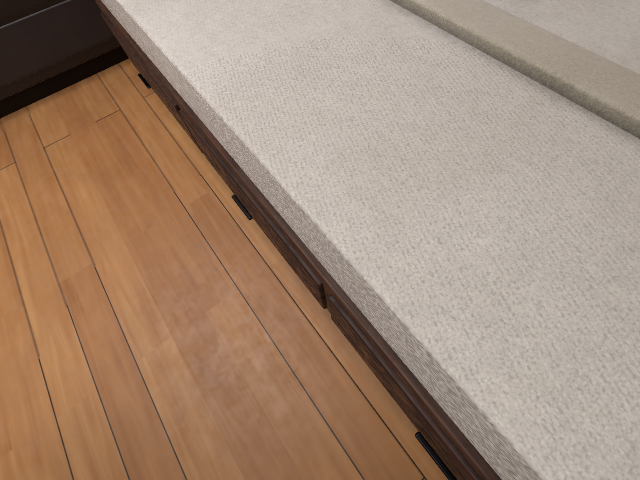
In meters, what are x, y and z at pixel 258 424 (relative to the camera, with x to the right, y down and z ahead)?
(-0.178, 0.534, 0.868)

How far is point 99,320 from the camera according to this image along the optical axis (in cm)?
103.7

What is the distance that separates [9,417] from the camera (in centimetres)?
92.1

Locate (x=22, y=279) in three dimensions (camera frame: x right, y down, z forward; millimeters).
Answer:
(-1119, 149, 1128)

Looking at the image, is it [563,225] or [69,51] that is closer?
[563,225]

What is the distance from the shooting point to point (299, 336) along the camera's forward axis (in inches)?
38.14

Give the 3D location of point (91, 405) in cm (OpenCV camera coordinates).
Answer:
(-70.1, 50.8, 92.0)

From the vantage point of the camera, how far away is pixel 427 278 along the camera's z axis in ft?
1.547

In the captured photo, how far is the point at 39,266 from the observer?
114.8 centimetres

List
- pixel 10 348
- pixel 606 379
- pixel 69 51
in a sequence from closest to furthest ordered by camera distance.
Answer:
pixel 606 379, pixel 10 348, pixel 69 51

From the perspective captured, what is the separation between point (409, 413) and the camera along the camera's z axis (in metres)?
0.725

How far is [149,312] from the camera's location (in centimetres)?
103.8

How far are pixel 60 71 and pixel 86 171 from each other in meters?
0.659

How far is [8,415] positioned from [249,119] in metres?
1.169

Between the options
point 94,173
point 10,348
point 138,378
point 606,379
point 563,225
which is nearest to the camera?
point 606,379

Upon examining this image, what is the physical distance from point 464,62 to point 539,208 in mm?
399

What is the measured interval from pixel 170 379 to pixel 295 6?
1.166 m

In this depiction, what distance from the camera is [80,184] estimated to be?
4.316ft

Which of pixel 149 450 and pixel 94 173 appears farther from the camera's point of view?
pixel 94 173

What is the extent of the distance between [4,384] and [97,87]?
1447 millimetres

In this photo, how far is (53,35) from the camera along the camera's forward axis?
143.2 cm

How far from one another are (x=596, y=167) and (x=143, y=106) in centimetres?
178.4

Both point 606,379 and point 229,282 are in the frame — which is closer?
point 606,379
